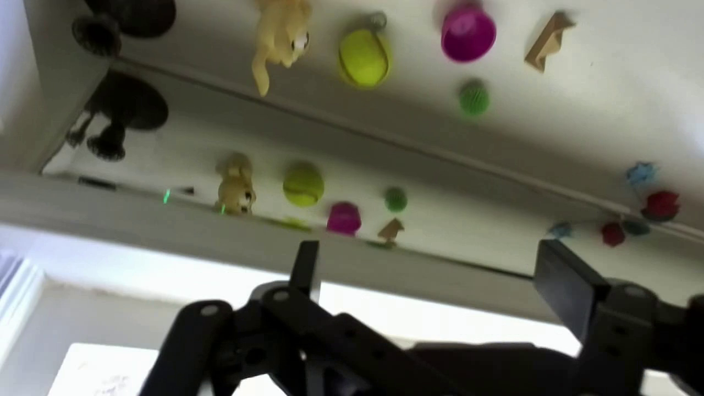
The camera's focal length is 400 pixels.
The cream toy bunny @ (284, 32) is how far from the camera (cm)?

36.8 centimeters.

Tell me how wide the green spiky ball @ (473, 98) is. Answer in cm.

4.0 centimeters.

closer one? the magenta bowl @ (468, 36) / the green spiky ball @ (473, 98)

The magenta bowl.

What's the depth to the tennis ball @ (364, 59) (cm)?

43.5 centimeters.

